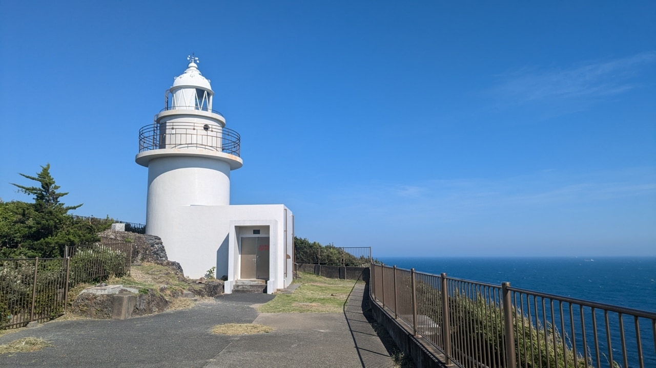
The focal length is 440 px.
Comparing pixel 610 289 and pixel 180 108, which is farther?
pixel 610 289

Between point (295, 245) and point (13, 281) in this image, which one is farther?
point (295, 245)

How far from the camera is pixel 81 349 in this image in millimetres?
8117

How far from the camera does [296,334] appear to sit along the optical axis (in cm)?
957

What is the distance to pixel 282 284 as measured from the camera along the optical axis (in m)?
19.5

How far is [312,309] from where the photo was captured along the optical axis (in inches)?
531

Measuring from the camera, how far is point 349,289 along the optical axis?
66.0ft

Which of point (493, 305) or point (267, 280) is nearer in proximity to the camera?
point (493, 305)

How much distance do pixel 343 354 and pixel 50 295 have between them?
26.3ft

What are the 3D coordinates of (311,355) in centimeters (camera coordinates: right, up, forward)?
(-29, -301, 777)

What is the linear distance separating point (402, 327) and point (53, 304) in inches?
352

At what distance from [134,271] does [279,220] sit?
6307mm

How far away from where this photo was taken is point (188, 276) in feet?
67.5

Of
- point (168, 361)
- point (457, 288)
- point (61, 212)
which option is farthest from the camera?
point (61, 212)

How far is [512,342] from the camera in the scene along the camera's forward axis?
4.17m

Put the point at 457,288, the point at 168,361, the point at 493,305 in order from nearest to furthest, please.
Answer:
the point at 493,305
the point at 457,288
the point at 168,361

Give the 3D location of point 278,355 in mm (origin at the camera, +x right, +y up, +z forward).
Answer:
(-859, -2989, 7723)

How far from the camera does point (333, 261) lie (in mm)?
27891

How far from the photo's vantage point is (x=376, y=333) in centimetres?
985

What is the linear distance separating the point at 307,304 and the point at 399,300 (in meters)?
6.31

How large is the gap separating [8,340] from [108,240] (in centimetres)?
934

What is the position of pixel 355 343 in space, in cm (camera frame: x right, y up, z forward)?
(55, -315, 879)

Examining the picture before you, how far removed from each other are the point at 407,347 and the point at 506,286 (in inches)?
142
